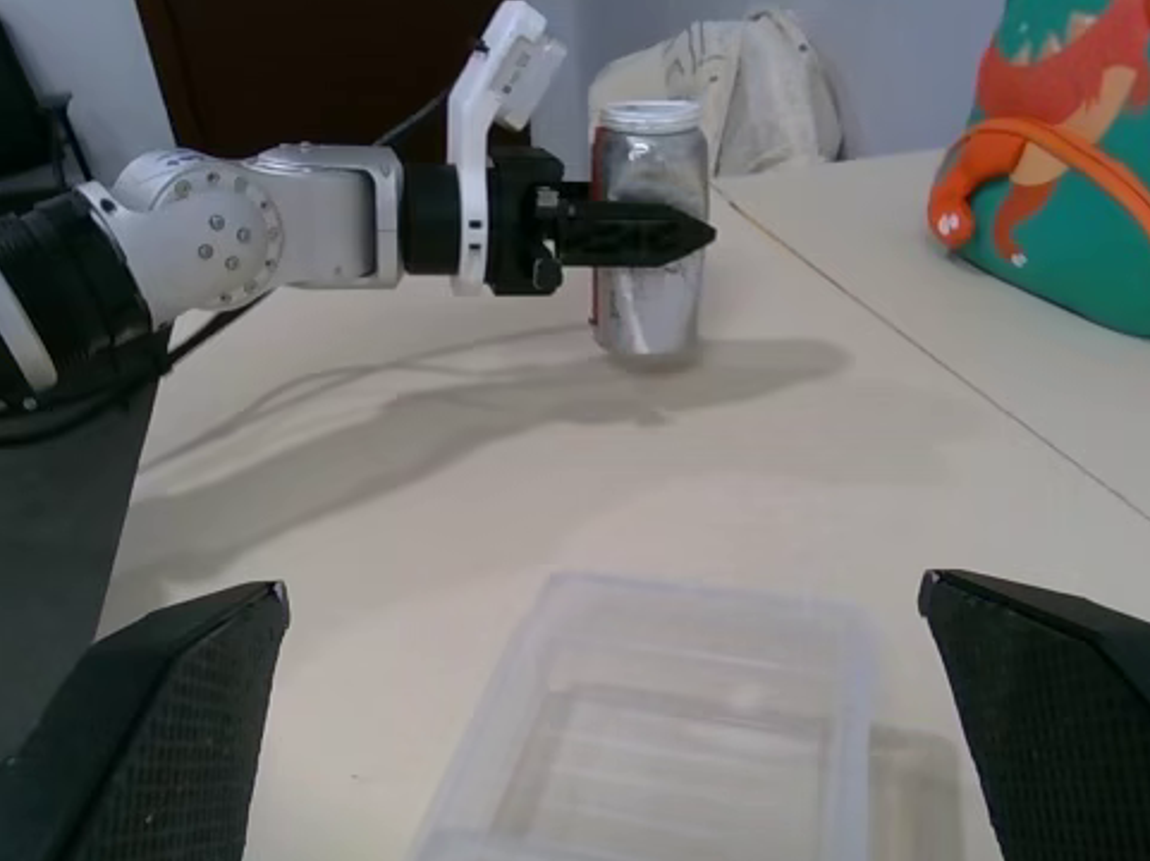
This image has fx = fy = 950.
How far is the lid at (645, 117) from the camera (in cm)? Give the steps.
Actual size ≈ 4.4 cm
Endpoints: (601, 117), (701, 117)
Size in the image = 701 - 601 = 100 px
Distance from the camera = focal length * actual size / size in the image = 950 * 4.4 / 100 = 41.8 cm
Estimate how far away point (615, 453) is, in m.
0.439
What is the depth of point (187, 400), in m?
0.507
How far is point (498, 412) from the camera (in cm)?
47.8
